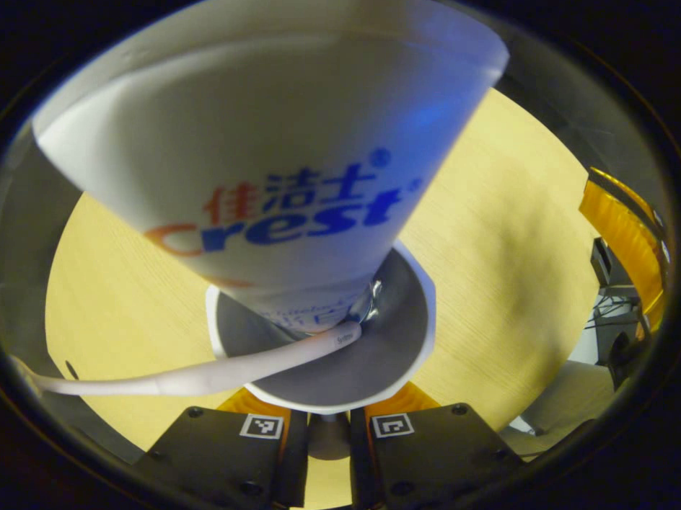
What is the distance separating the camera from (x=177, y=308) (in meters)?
0.231

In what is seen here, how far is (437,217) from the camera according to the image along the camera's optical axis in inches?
8.99

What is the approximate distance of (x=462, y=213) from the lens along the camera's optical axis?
9.13 inches

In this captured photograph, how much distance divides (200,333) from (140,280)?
137 mm

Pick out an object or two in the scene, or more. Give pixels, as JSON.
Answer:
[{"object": "pale toothbrush", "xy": [213, 373]}, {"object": "white toothpaste tube", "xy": [270, 153]}, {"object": "white cup", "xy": [404, 341]}]

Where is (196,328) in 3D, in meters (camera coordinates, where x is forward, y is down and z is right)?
(0.228, 0.103, -0.176)

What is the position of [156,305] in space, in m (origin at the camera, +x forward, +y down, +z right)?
(0.230, 0.079, -0.251)

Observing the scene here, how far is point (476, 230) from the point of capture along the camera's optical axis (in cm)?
23.1

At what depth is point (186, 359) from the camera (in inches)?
8.69

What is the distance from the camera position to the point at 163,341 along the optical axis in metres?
0.223

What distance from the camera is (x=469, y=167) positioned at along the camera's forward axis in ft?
0.781

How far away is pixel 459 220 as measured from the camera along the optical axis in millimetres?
230
